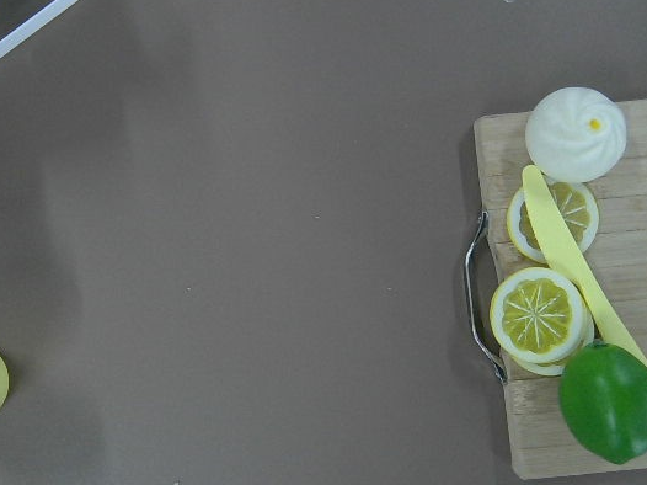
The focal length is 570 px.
The estimated depth of the spot at pixel (422,436) from the camera is 39 cm.
The range from the camera to the spot at pixel (399,268) is 39 cm.
The spot at pixel (308,65) is at a depth of 39 cm.
In camera coordinates, the spot at pixel (375,19) has a depth of 39 cm.
